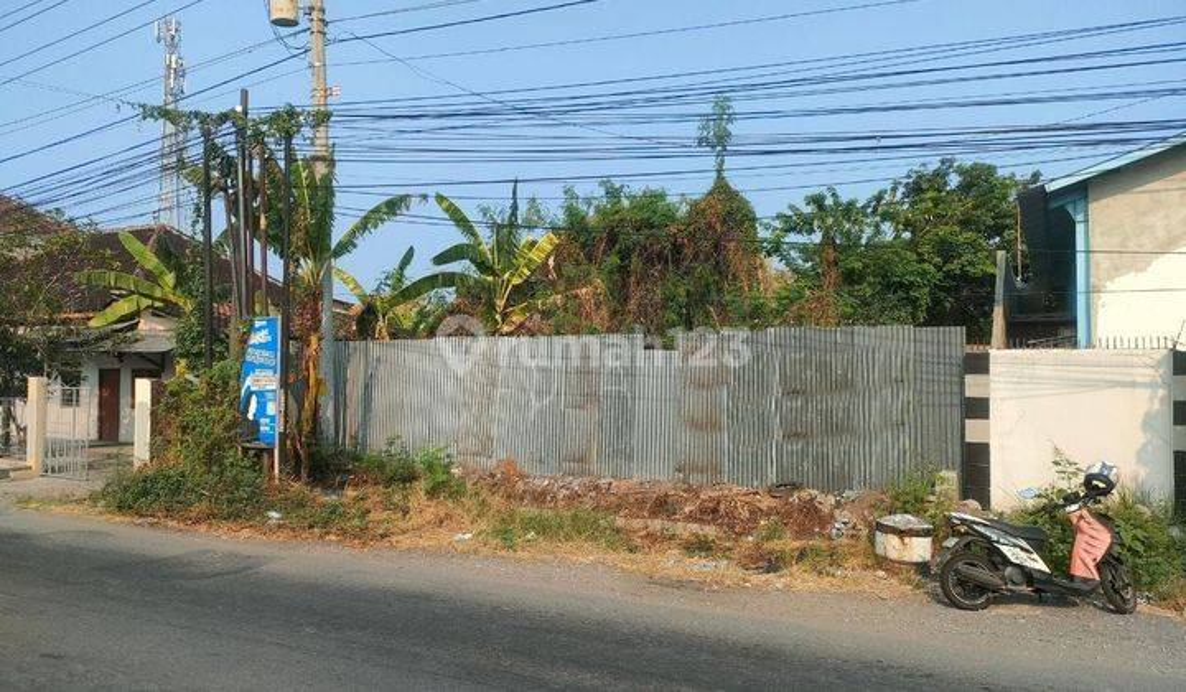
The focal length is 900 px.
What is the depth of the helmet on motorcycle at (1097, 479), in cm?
744.9
